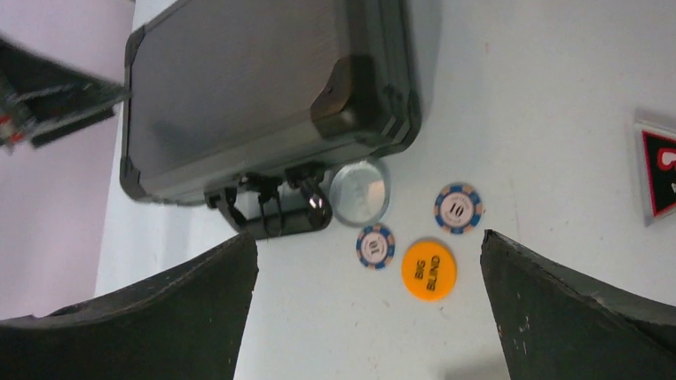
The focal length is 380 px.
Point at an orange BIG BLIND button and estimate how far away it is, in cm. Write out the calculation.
Location: (430, 271)
Edge pixels: (429, 241), (429, 300)
Span in pixels = 300 − 241 = 59 px
Actual span ≈ 4.9 cm
Depth = focal length × actual span ÷ span in pixels = 380 × 4.9 ÷ 59 = 31.6 cm
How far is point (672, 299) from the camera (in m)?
0.234
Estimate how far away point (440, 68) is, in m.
0.337
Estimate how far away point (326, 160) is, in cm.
34.0
